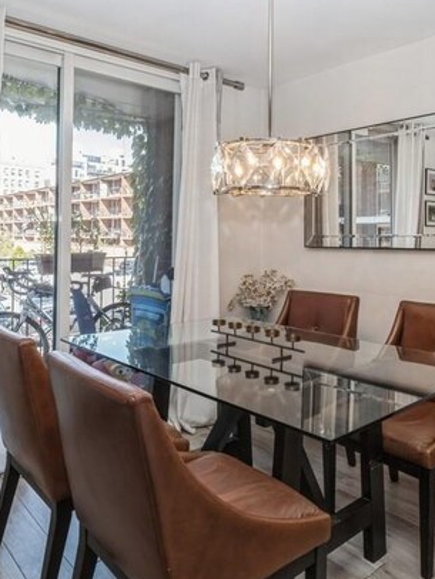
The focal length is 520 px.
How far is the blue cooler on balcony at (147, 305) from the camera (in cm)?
350.4
